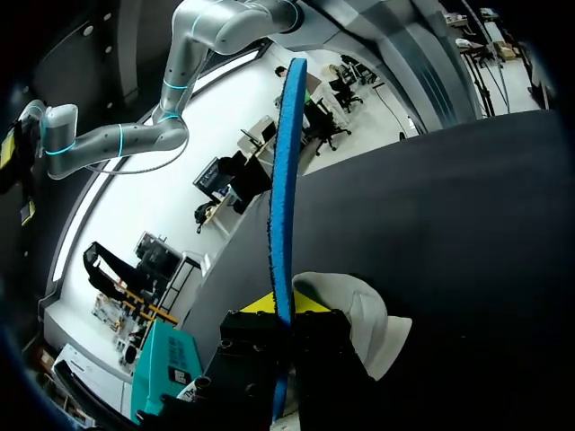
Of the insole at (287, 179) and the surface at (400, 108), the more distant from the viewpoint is the surface at (400, 108).
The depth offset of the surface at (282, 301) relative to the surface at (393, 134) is -5.3 feet.
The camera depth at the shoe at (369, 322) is 0.4 feet.
